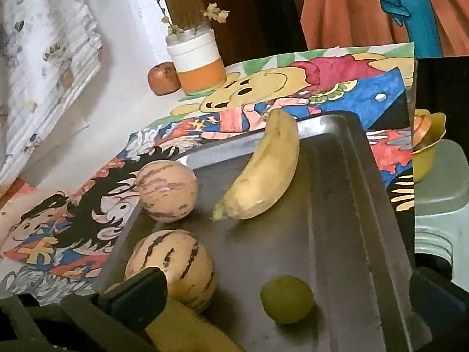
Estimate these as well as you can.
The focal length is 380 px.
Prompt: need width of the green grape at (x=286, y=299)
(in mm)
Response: I'd estimate 26 millimetres.

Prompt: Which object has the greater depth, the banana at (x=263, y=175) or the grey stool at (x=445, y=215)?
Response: Looks like the grey stool.

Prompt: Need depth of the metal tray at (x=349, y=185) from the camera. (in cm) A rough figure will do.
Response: Roughly 27 centimetres from the viewpoint.

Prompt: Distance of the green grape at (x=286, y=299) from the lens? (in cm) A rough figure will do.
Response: Approximately 18 centimetres.

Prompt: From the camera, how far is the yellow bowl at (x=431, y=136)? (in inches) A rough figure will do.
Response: 26 inches, roughly.

